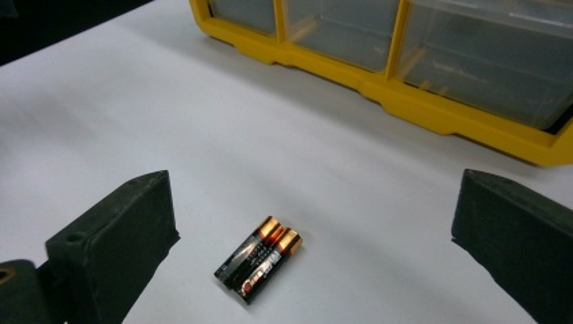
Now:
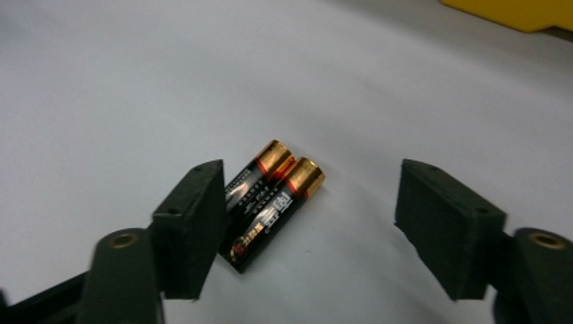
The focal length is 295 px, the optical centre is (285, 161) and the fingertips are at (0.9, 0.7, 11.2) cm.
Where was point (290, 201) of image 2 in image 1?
[279, 257]
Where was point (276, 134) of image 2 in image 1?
[270, 211]
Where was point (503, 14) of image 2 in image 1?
[425, 122]
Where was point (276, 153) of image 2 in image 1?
[271, 224]
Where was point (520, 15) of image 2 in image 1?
[435, 124]
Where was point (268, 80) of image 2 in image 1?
[265, 171]
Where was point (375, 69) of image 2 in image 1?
[340, 162]
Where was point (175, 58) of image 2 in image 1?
[197, 155]
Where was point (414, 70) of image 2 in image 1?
[367, 163]
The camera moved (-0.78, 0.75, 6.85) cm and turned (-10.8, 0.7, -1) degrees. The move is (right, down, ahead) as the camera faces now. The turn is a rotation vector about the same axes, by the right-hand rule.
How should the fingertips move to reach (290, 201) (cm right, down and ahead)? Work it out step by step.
Match in image 1: (279, 257)
Lens distortion: small, but the parallax is too slight for a reliable depth
Estimated depth ≈ 11.1 cm
Right of the camera = (x - centre x) * depth / focal length = (290 - 285) * 11.1 / 295 = 0.2 cm
Down from the camera = (y - centre y) * depth / focal length = (201 - 161) * 11.1 / 295 = 1.5 cm
From the fingertips = (right, down, depth) - fingertips = (0.2, 1.5, 11.1) - (0.9, 0.7, 11.2) = (-0.7, 0.8, -0.1) cm
Between the fingers? yes
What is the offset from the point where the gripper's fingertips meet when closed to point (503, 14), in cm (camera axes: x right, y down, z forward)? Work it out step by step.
Match in image 1: (425, 122)
Lens distortion: small
Without the rotation = (425, 122) rotated by (10.8, -0.7, 1) degrees = (428, 66)
Disparity in x = 428 - 503 = -75 px
Pixels from centre = 428 - 285 = 143 px
Depth = (focal length * move right - pixels from centre * move ahead) / disparity = (295 * (-0.78) - 143 * 6.85) / (-75) = (-230.1 - 979.55) / (-75) = -1209.65 / (-75) = 16.1 cm
Right of the camera ≈ 12.0 cm
Down from the camera ≈ -8.2 cm
From the fingertips = (right, down, depth) - fingertips = (12.0, -8.2, 16.1) - (0.9, 0.7, 11.2) = (11.1, -8.9, 4.9) cm
Between the fingers? no
